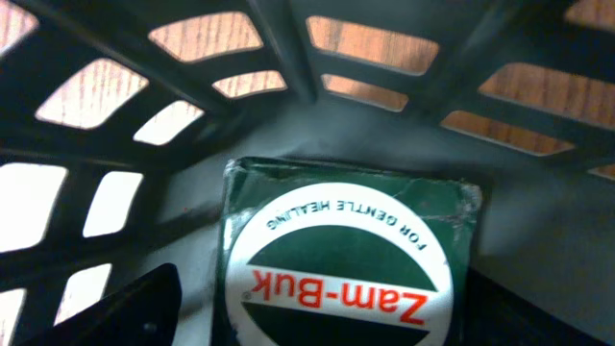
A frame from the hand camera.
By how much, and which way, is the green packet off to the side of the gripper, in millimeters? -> right 10 millimetres
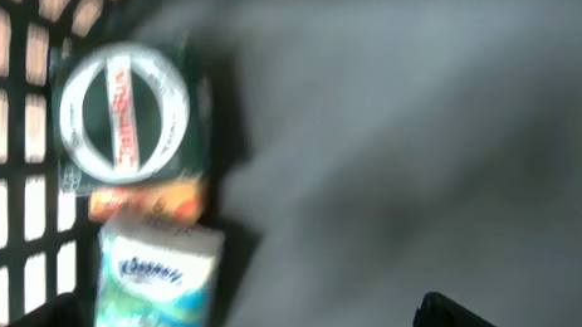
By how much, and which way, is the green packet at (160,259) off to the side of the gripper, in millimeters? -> left 38 millimetres
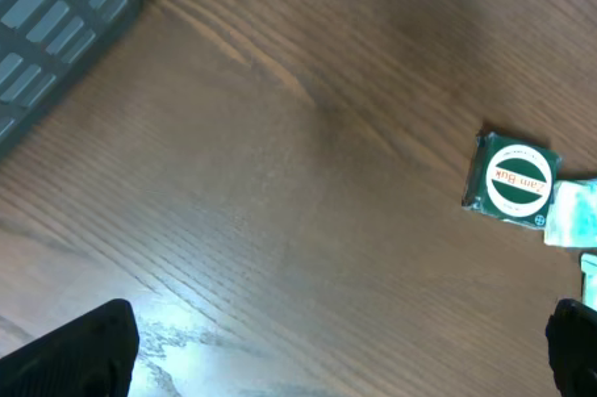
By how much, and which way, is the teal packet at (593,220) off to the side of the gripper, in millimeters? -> right 199 millimetres
